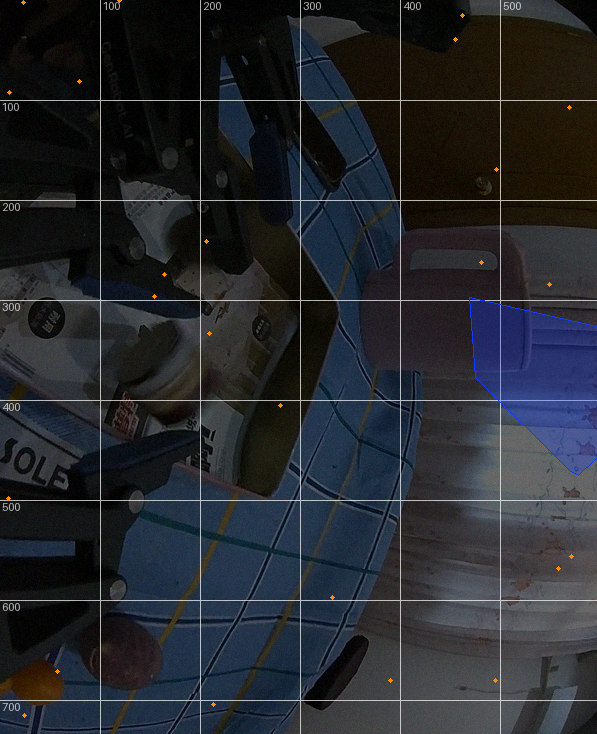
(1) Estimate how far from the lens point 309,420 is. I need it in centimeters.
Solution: The depth of point 309,420 is 28.4 centimetres.
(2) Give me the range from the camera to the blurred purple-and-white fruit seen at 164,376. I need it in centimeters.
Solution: In this image, the depth of the blurred purple-and-white fruit seen at 164,376 is roughly 9.6 centimetres.
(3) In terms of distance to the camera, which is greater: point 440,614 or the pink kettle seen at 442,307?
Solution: For point 440,614 versus the pink kettle seen at 442,307, the deeper object is point 440,614.
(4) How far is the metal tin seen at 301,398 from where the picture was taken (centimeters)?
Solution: The distance between the lens and the metal tin seen at 301,398 is 20.8 centimetres.
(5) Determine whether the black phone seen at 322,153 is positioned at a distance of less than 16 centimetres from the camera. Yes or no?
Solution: No.
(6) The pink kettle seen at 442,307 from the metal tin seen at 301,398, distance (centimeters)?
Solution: The vector from the pink kettle seen at 442,307 to the metal tin seen at 301,398 has a length of 22.5 centimetres.
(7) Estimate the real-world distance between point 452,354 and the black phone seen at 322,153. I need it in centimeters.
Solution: From point 452,354 to the black phone seen at 322,153 it is 27.5 centimetres.
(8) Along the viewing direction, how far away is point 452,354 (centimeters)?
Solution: Looking through the camera, point 452,354 is about 33.9 centimetres away.
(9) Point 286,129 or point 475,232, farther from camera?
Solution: Between point 475,232 and point 286,129, the one that lies farther from the camera is point 475,232.
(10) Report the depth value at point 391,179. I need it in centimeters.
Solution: The z-distance from the camera to point 391,179 is 87.9 centimetres.
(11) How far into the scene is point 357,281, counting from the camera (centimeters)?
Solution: The range from the camera to point 357,281 is 36.7 centimetres.
